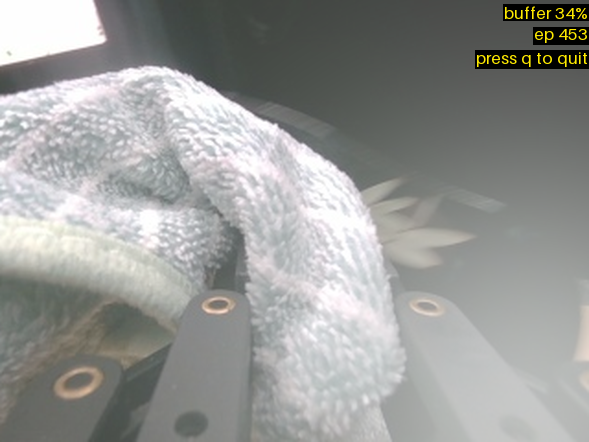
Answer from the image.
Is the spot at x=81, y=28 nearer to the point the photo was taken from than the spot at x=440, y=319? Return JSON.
{"result": false}
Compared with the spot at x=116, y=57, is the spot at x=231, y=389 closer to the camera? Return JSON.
{"result": true}
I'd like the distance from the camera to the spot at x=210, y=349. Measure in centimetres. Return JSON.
{"result_cm": 6.2}
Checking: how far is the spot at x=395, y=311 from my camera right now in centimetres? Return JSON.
{"result_cm": 7.7}
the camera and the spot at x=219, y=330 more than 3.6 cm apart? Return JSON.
{"result": true}
